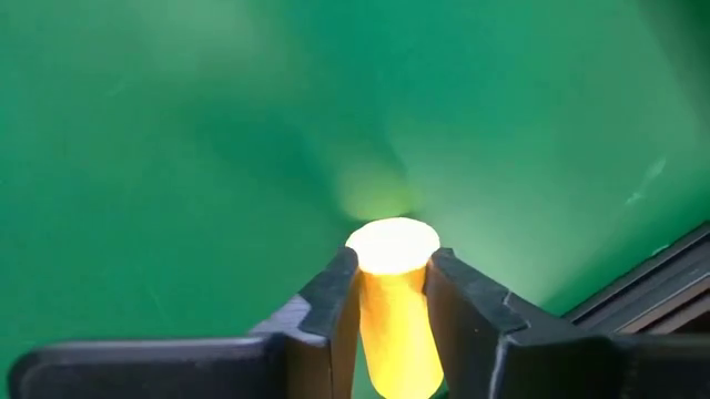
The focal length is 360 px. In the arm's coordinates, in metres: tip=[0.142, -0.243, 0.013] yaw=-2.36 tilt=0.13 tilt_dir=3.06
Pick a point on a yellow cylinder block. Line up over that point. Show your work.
Yellow cylinder block: pixel (391, 299)
Going straight down, the gripper lands at: (397, 261)
Gap right in the image: about -0.003 m
Gap up in the image: about -0.008 m
Image right, in the arm's axes = (cos(yaw), sin(yaw)) = (cos(-2.36), sin(-2.36)) = (-0.710, -0.704)
Image up, in the arm's axes = (-sin(yaw), cos(yaw)) = (0.704, -0.710)
Move = gap right * image right + gap up * image up = -0.003 * (-0.710, -0.704) + (-0.008) * (0.704, -0.710) = (-0.004, 0.008) m
Goal = tip + move = (0.142, -0.243) + (-0.004, 0.008) = (0.138, -0.235) m
Length of the move = sqrt((-0.004)^2 + 0.008^2) = 0.009 m
Lined up to begin with (within 0.02 m)? 0.009 < 0.02, so yes
